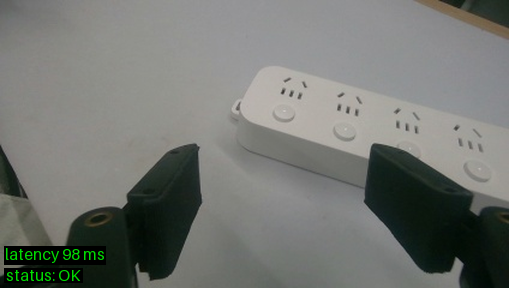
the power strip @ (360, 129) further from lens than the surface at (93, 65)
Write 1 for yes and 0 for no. 0
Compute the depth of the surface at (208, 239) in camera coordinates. 152 millimeters.
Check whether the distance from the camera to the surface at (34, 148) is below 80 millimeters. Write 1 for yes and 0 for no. 0
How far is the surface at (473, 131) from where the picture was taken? 181 millimeters.
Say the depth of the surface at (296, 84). 195 millimeters.
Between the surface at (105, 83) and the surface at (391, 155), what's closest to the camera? The surface at (391, 155).
